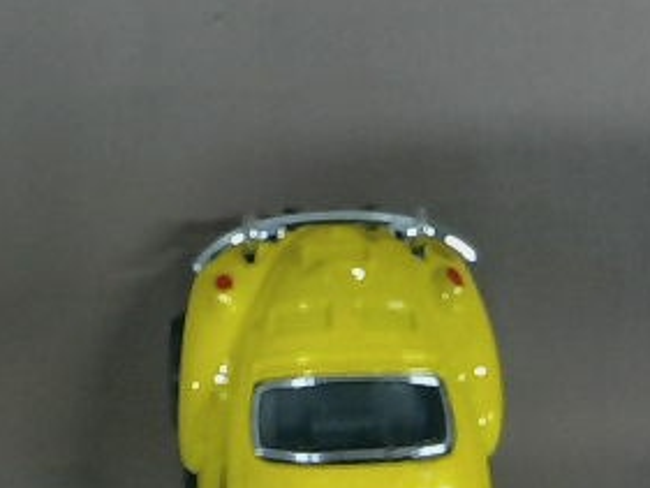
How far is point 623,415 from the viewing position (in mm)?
181

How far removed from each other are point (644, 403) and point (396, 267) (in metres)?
0.055

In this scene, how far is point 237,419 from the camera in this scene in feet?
0.471

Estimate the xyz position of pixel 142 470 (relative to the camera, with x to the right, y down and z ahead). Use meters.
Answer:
(-0.030, 0.037, 0.175)

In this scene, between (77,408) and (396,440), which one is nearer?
(396,440)

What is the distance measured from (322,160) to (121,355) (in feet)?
0.146

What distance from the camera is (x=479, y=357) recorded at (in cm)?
15.0

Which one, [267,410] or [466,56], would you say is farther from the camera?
[466,56]

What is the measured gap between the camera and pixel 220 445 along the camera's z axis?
0.483 feet

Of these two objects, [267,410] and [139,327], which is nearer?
[267,410]

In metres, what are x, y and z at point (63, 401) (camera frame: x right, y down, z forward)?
(-0.042, 0.025, 0.171)

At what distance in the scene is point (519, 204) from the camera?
17.1 cm

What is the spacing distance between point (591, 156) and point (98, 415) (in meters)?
0.088

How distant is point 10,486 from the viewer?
6.83 inches

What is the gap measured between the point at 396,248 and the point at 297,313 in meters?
0.018

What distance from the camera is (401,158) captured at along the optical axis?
168 mm

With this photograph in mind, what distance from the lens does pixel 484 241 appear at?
172 millimetres

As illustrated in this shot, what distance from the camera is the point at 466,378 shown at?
0.147m

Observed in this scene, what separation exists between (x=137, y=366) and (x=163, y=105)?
0.042m

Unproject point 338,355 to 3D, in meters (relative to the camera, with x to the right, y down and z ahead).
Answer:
(0.002, 0.015, 0.144)

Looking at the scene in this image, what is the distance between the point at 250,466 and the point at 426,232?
0.043m
